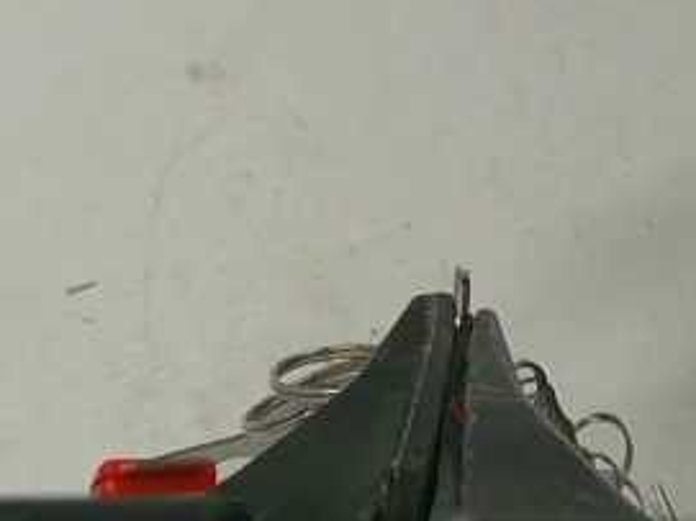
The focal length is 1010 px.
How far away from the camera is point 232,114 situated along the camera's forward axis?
0.511 meters

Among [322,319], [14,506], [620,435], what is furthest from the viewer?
[322,319]

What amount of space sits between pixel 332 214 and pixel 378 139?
0.163 feet

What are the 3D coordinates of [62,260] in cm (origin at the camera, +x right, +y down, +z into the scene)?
(-12.4, -0.1, 46.8)

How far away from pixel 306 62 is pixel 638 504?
0.275 metres

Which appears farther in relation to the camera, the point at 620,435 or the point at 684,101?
the point at 684,101

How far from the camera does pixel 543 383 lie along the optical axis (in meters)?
0.433

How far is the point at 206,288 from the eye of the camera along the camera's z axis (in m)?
0.461

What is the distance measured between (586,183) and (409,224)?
92mm

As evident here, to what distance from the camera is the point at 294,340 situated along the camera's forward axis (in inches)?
17.62

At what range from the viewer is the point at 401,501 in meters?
0.079

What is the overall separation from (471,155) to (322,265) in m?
0.096

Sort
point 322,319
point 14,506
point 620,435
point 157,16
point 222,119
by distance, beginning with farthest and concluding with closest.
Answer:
point 157,16, point 222,119, point 322,319, point 620,435, point 14,506

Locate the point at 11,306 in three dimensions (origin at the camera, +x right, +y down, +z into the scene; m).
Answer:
(-0.142, 0.019, 0.456)

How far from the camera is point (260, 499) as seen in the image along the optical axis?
7.9 centimetres

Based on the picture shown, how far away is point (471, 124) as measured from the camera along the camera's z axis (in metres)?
0.510

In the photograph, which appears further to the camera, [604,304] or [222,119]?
[222,119]

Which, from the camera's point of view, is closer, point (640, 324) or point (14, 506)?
point (14, 506)

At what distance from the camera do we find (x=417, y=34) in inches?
21.30

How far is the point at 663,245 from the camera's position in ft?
1.552

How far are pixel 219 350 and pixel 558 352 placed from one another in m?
0.147

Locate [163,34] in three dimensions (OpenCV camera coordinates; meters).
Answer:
(-0.095, -0.118, 0.538)

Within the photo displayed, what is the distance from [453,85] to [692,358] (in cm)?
18.7
